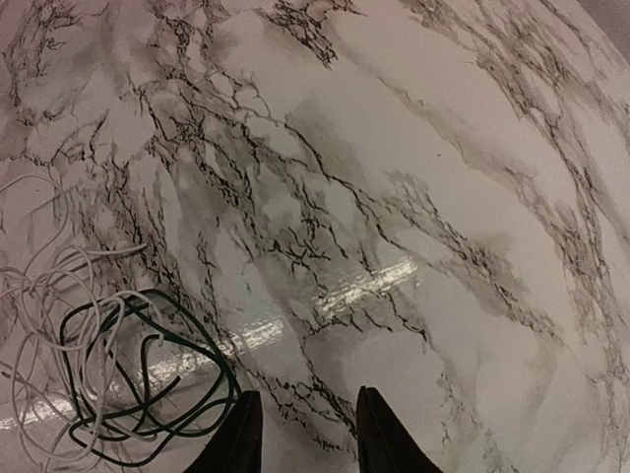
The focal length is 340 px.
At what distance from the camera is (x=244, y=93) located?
6.73 inches

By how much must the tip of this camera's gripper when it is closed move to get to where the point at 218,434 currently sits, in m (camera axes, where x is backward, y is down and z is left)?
(0.025, -0.005, 0.022)

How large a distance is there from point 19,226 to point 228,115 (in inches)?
5.56

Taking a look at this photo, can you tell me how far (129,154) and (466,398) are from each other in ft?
0.681

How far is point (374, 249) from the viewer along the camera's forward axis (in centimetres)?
15.0

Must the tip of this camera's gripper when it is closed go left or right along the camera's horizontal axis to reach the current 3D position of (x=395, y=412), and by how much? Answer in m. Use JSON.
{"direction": "right", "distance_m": 0.037}

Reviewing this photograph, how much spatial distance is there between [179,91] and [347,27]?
0.364 ft

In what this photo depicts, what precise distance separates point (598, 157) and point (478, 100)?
10.1 centimetres

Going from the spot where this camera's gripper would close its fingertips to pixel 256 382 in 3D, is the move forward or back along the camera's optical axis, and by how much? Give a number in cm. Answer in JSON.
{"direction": "forward", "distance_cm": 4.1}

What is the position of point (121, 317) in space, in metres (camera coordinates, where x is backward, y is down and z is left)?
(-0.139, 0.039, 0.086)

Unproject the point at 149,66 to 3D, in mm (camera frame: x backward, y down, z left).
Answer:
(-177, -103, 98)

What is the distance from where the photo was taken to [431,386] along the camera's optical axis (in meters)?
0.134

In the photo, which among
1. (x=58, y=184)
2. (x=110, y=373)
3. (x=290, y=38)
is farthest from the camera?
(x=290, y=38)

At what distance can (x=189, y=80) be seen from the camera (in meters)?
0.173

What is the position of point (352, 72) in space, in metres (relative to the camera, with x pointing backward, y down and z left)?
(-0.176, -0.091, -0.026)

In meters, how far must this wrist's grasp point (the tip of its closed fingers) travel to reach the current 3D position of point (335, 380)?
0.044

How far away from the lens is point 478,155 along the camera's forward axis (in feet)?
0.539

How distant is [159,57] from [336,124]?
12.0cm

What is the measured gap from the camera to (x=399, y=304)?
0.144 meters

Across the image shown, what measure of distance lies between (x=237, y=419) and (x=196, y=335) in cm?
7.1

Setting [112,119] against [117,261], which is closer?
[117,261]

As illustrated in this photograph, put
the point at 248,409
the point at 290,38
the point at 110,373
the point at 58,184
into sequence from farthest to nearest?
the point at 290,38 > the point at 58,184 > the point at 110,373 > the point at 248,409

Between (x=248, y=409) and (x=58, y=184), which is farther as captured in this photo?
(x=58, y=184)

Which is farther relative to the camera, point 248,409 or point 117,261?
point 117,261

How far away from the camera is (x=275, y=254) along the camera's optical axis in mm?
149

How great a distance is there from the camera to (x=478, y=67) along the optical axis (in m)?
0.182

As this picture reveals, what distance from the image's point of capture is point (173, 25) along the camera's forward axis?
0.615 ft
